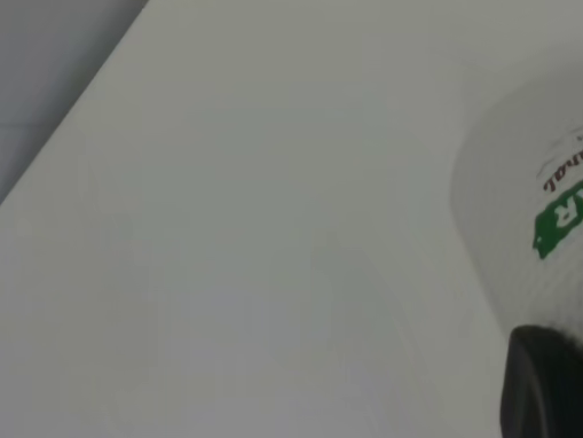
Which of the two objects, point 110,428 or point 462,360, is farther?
point 110,428

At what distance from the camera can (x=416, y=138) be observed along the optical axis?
29.3cm

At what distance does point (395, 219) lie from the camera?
30.2cm

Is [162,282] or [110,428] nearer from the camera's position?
[162,282]

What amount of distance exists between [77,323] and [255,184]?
0.215 meters

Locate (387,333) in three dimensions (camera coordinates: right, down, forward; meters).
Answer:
(0.042, 0.050, 0.308)

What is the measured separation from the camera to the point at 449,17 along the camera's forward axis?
275 millimetres

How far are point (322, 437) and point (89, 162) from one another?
0.828 ft

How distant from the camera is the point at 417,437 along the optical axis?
302 mm

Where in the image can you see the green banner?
[553, 227]

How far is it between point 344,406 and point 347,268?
0.065 metres

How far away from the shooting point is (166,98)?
412 millimetres

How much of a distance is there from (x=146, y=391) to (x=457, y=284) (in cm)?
23.5

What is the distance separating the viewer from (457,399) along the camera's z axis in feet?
0.942

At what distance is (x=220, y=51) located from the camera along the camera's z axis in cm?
37.5

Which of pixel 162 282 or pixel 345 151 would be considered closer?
pixel 345 151

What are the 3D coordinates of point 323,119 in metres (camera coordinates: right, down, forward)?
(0.015, -0.046, 0.328)

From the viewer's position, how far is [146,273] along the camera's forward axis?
0.439 meters
